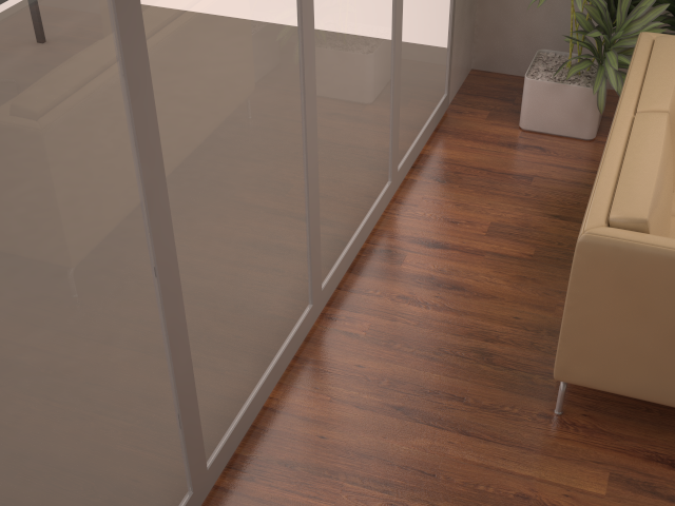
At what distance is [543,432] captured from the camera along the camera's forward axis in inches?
130

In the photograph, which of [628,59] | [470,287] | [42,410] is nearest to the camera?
[42,410]

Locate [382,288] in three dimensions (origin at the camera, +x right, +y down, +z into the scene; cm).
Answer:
(19, 15, 401)

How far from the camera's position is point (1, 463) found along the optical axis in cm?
197

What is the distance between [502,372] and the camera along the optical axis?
11.7 ft

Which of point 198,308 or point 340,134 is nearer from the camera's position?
point 198,308

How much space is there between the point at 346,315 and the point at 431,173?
1241mm

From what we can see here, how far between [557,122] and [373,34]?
166cm

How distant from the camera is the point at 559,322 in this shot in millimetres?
3811

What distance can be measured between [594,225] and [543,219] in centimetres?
149

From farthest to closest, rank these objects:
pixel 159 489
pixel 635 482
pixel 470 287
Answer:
1. pixel 470 287
2. pixel 635 482
3. pixel 159 489

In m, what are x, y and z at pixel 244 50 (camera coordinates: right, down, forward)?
(-0.27, -0.58, 2.70)

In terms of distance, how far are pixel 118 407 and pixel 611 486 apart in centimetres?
169

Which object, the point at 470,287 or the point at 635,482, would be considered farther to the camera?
the point at 470,287

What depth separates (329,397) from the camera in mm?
3466

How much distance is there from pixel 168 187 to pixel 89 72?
0.48 metres

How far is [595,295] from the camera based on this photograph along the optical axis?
3.03 metres

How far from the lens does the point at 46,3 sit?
6.01 feet

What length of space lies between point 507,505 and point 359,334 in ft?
3.29

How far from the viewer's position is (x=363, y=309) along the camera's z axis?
12.8ft

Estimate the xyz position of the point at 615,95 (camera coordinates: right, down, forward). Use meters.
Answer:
(1.66, -0.94, 5.53)

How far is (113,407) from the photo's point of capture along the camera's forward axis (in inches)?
93.5
